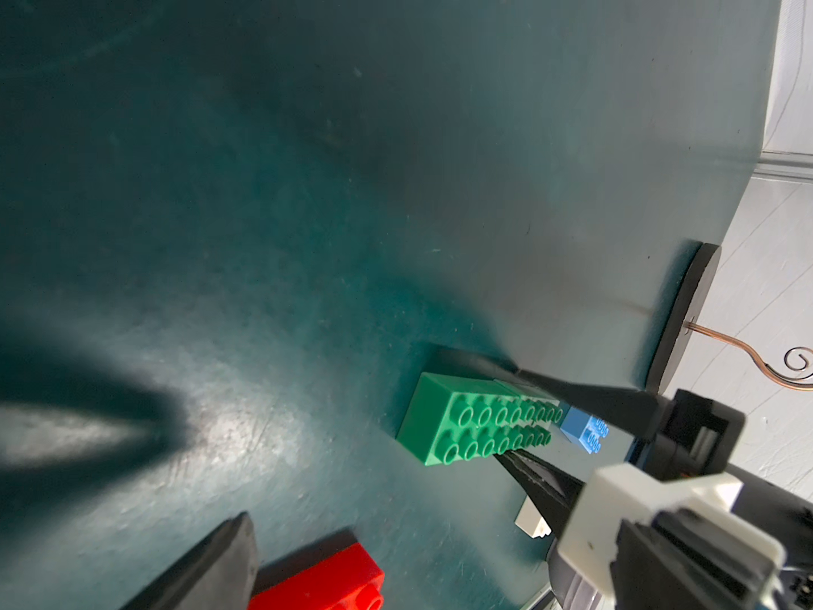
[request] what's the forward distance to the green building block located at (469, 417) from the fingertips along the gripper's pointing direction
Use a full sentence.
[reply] For the fingertips to be even with the green building block located at (469, 417), the arm must advance 6.5 cm.
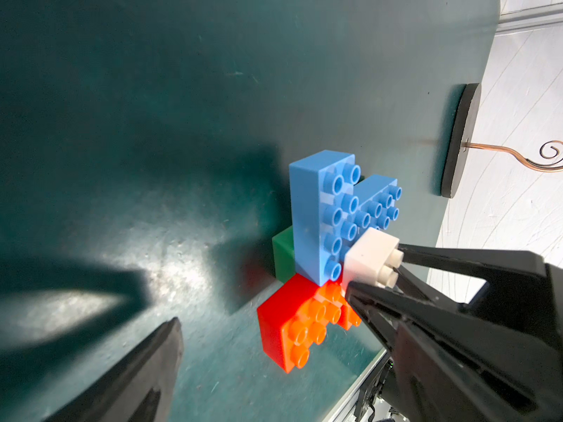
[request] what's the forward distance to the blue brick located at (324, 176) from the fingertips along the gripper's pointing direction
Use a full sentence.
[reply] For the fingertips to be even with the blue brick located at (324, 176), the arm must advance 4.3 cm.
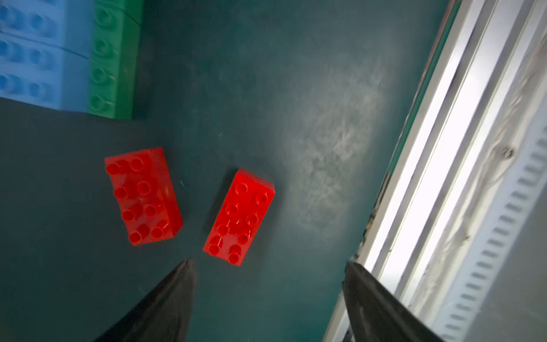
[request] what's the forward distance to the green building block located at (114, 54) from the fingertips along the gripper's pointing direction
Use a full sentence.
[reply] For the fingertips to be even with the green building block located at (114, 54), the arm must advance 7.1 cm.
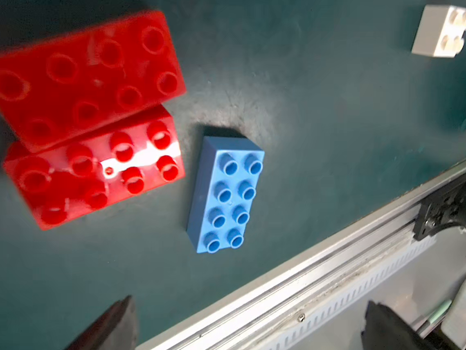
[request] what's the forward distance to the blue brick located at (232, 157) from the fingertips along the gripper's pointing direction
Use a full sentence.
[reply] For the fingertips to be even with the blue brick located at (232, 157), the arm must advance 7.0 cm.
